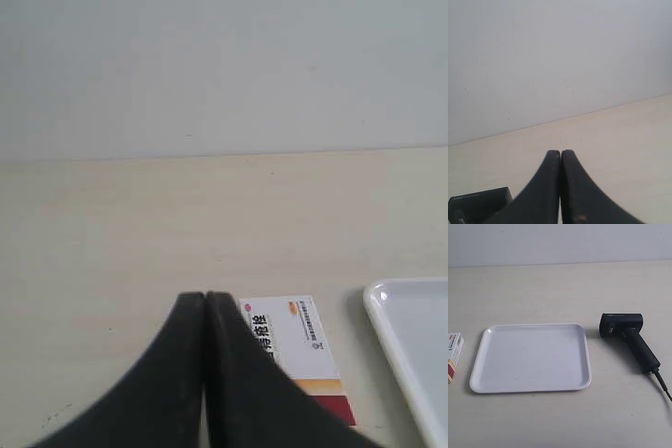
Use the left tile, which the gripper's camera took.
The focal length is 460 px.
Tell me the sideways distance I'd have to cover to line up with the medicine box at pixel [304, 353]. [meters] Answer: right 0.066 m
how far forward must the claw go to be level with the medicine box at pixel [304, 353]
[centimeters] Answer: approx. 15.6 cm
